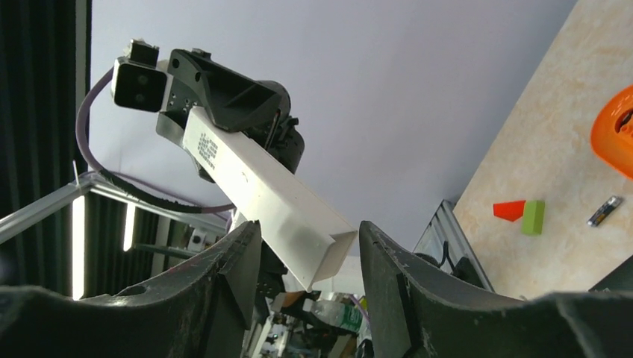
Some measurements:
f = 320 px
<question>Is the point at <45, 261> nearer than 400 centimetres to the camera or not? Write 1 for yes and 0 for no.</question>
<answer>1</answer>
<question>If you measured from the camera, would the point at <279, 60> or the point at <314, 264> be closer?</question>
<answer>the point at <314, 264></answer>
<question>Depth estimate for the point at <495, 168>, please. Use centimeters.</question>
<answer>63.3 centimetres</answer>
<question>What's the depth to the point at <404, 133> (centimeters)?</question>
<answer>74.8 centimetres</answer>
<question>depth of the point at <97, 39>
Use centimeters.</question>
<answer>73.4 centimetres</answer>
